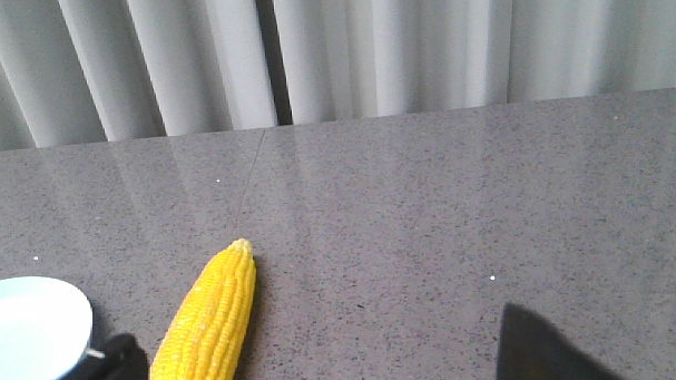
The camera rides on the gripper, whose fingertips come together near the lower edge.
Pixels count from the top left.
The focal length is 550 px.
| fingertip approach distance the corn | 182 mm |
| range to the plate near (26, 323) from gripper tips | 413 mm |
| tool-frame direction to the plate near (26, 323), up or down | down |
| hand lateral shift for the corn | left 78 mm |
